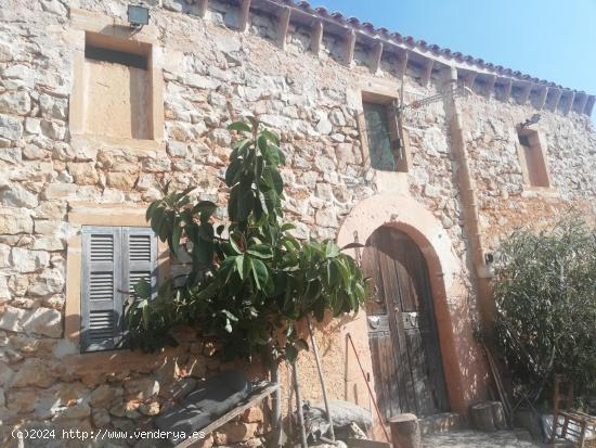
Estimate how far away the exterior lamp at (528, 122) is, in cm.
800.8
